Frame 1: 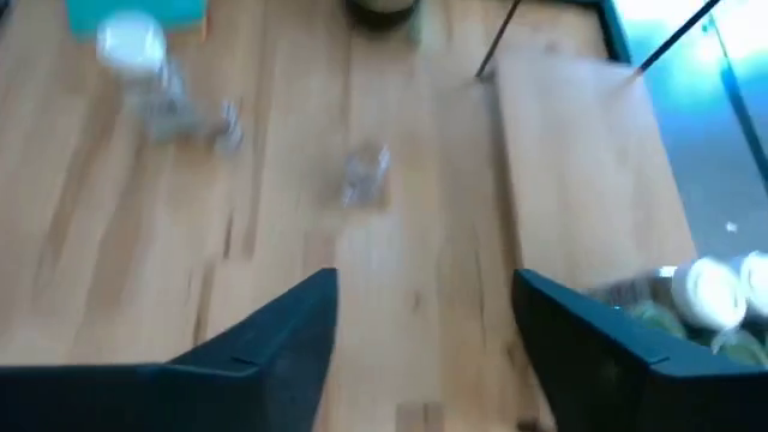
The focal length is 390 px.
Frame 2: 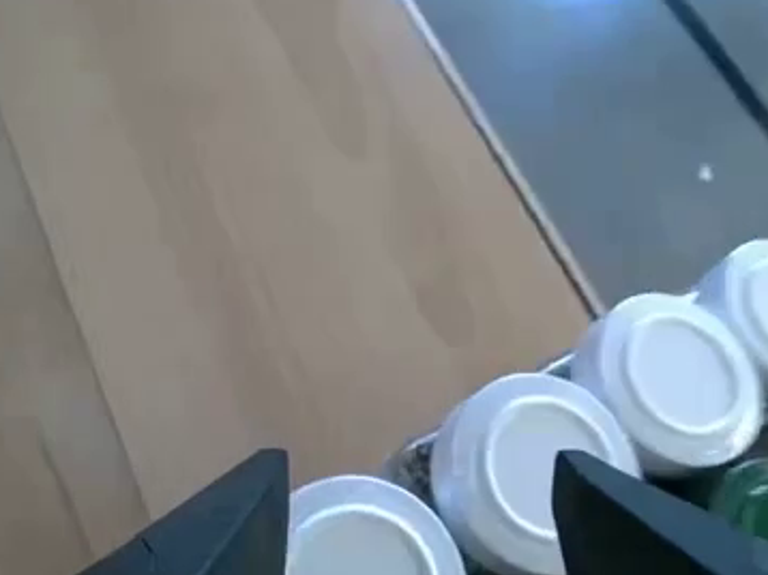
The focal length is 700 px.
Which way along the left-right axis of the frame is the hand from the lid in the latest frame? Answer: left
